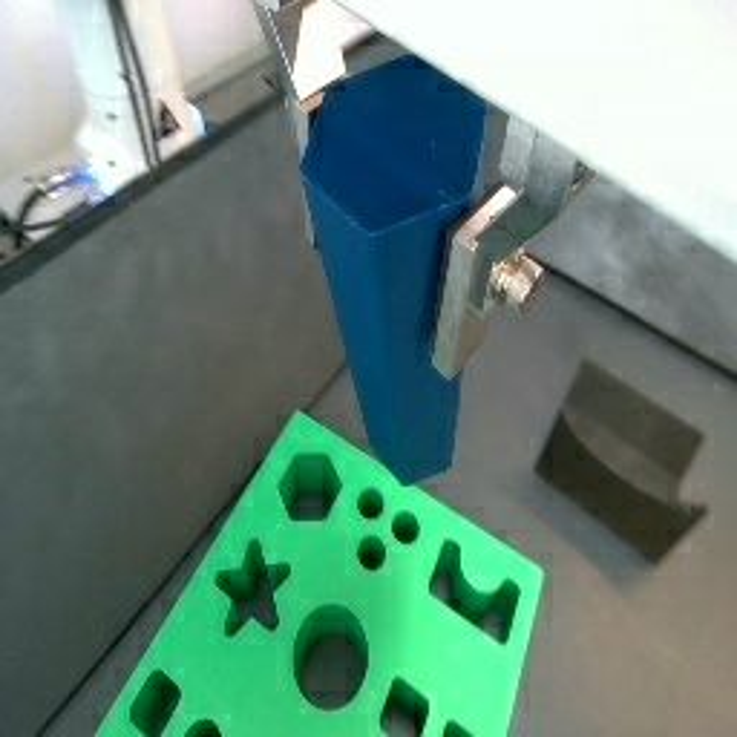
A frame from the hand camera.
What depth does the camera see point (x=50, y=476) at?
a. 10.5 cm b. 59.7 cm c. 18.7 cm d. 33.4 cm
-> d
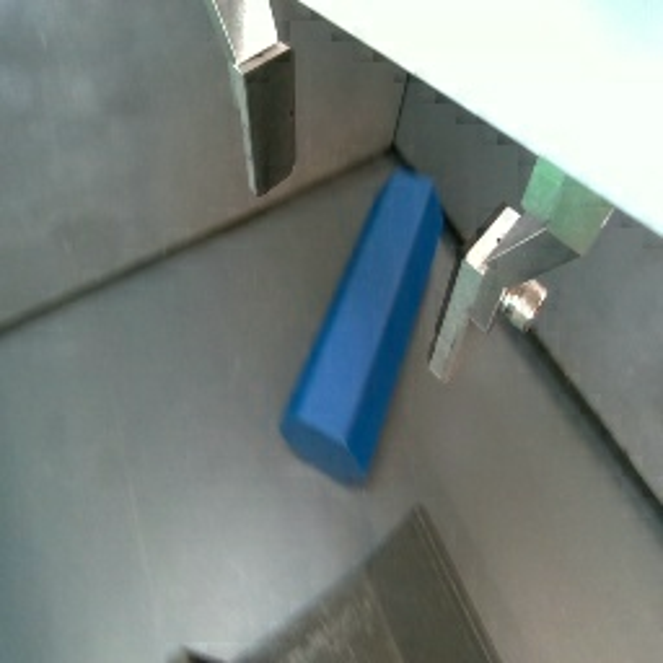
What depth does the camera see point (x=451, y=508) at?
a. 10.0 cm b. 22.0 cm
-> b
